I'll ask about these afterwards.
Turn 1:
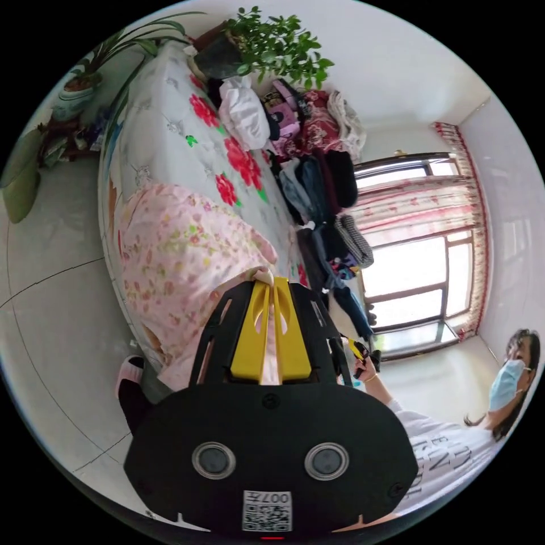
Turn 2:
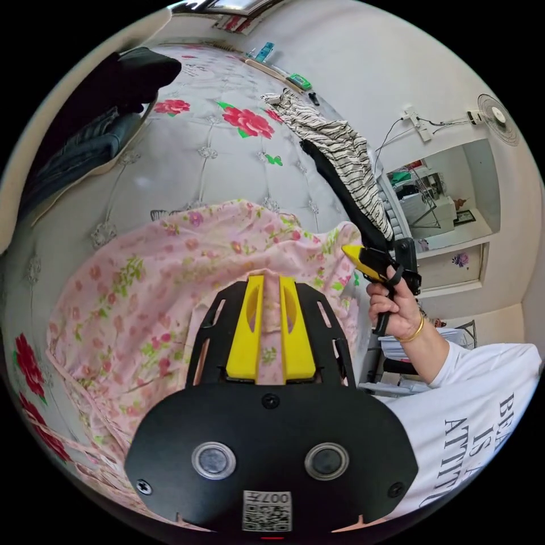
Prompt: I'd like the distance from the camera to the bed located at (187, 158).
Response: 168 mm.

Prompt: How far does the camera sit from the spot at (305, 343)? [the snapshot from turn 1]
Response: 73 mm.

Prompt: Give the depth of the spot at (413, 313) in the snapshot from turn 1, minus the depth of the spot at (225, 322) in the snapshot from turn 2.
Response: 1685 mm.

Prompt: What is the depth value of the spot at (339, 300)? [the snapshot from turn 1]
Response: 826 mm.

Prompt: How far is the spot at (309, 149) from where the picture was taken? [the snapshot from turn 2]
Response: 358 mm.

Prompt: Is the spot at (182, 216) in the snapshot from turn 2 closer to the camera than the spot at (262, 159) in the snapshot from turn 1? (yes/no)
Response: Yes.

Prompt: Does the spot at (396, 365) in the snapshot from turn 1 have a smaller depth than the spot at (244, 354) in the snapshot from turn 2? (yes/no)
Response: No.

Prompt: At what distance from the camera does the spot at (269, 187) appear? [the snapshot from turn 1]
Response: 575 mm.

